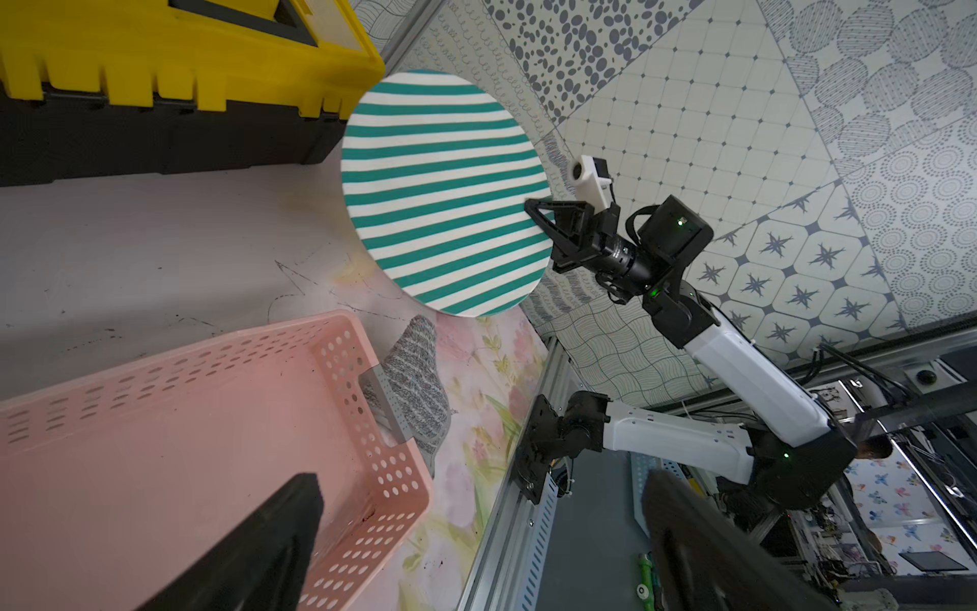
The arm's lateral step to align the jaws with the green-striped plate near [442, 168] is 4.1 cm left.
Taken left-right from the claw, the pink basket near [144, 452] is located 25.9 cm left.
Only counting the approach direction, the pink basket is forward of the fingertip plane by 12.2 cm.
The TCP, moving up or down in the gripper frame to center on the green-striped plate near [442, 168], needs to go 3.9 cm up.
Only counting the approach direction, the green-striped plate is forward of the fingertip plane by 31.5 cm.
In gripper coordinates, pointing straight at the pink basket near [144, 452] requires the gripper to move down.
